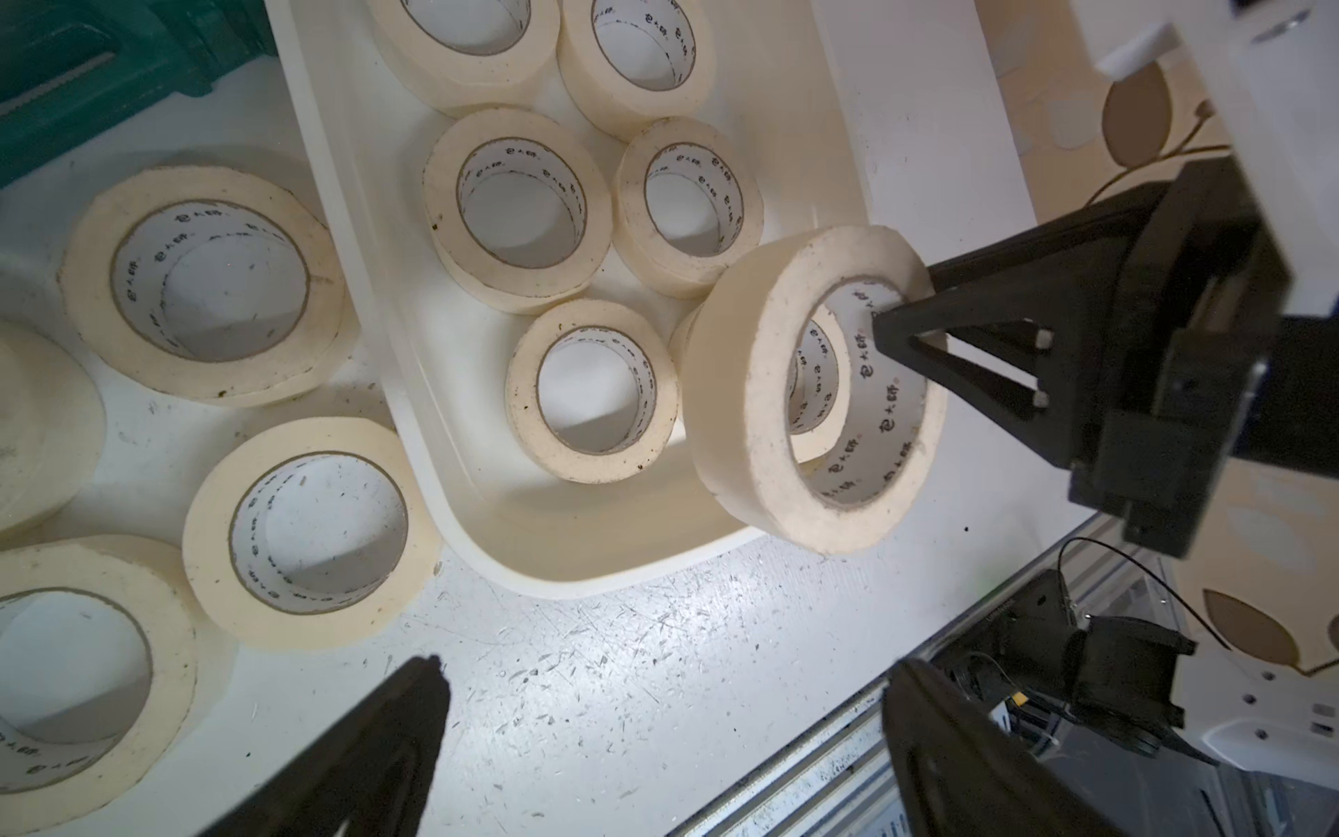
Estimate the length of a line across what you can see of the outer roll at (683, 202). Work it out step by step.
Actual size ≈ 12.1 cm
Opposite edges: (624, 260), (737, 151)
Size in the image = √((737 - 624)² + (260 - 151)²) = 157 px
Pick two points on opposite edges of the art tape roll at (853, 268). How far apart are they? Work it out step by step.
Actual size ≈ 10.8 cm
Opposite edges: (791, 236), (835, 552)
Size in the image = √((835 - 791)² + (552 - 236)²) = 319 px
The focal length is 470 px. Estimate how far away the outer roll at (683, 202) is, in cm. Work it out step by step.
Distance = focal length · actual size / size in the image = 470 · 12.1 / 157 = 36.2 cm
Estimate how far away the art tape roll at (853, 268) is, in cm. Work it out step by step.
Distance = focal length · actual size / size in the image = 470 · 10.8 / 319 = 15.9 cm
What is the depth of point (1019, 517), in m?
0.495
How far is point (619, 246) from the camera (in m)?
0.343
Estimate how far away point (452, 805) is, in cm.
28.9
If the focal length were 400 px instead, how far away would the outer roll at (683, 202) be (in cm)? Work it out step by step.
Distance = focal length · actual size / size in the image = 400 · 12.1 / 157 = 30.8 cm
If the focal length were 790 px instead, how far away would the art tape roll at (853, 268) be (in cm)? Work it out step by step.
Distance = focal length · actual size / size in the image = 790 · 10.8 / 319 = 26.7 cm
